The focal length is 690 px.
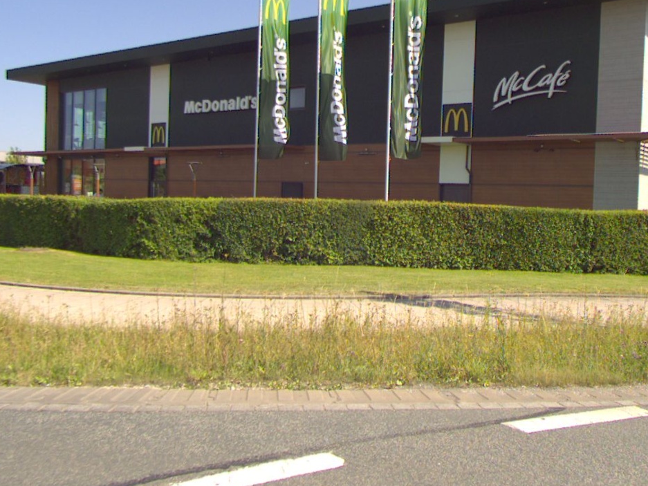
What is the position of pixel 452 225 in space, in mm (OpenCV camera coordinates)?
(3199, -408, 16931)

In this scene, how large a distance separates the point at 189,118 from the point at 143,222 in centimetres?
2118

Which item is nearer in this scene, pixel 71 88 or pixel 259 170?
pixel 259 170

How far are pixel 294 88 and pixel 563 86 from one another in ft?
44.9

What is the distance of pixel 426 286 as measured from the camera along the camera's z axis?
12.6 metres

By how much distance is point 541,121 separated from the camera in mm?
25139

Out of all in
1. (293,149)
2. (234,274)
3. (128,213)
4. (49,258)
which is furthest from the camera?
(293,149)

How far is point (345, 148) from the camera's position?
30.7 metres

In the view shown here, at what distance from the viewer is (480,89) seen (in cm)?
2659

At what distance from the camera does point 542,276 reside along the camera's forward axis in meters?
15.4

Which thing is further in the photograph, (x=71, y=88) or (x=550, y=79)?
(x=71, y=88)

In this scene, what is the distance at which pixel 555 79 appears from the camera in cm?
2445

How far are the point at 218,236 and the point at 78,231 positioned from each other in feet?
14.1

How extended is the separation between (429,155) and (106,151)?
818 inches

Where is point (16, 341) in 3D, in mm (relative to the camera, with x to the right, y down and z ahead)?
(-3314, 1019, 7571)

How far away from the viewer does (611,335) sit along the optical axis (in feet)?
23.6

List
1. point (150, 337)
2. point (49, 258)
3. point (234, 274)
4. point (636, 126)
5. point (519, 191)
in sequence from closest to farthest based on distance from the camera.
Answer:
1. point (150, 337)
2. point (234, 274)
3. point (49, 258)
4. point (636, 126)
5. point (519, 191)

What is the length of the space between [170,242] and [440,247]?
21.8 ft

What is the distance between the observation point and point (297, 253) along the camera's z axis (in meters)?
17.1

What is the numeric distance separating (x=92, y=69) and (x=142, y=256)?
27793 millimetres

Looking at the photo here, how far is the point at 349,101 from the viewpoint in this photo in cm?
3058

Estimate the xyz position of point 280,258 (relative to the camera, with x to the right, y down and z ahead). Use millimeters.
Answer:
(-1074, 357, 17202)

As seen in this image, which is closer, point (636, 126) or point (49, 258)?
point (49, 258)
